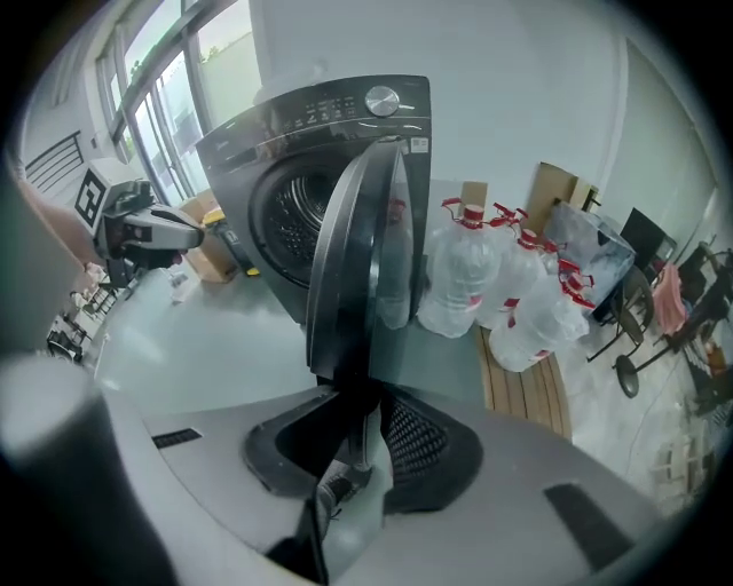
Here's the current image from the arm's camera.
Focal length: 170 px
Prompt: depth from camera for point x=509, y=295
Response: Roughly 64.2 centimeters

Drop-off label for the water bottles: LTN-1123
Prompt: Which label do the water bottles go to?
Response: The water bottles go to LTN-1123.

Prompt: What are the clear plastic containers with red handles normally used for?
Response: Holding drinking water

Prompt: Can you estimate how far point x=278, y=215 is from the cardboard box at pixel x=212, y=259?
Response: Roughly 104.3 centimeters

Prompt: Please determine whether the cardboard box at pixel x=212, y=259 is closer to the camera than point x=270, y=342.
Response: No

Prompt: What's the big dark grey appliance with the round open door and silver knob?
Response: It's a front-loading washing machine.

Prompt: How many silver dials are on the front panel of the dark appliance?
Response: One dial

